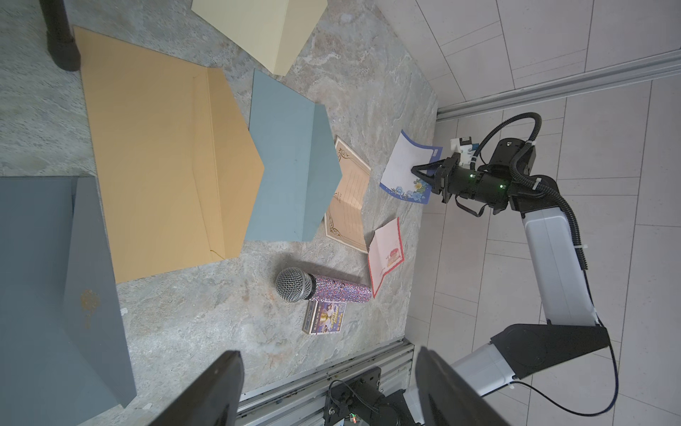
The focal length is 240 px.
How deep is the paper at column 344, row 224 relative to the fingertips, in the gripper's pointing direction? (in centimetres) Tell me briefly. 33.9 centimeters.
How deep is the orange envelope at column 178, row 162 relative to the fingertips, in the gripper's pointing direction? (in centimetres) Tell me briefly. 20.6 centimeters.
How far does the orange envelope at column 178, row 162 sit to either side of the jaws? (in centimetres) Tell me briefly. From here, 17.1 centimeters to the left.
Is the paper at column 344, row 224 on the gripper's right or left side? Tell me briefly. Confirmed: right.
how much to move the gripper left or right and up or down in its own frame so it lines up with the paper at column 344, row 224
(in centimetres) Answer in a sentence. The gripper should go 2.6 centimeters to the right and 11.6 centimeters down.
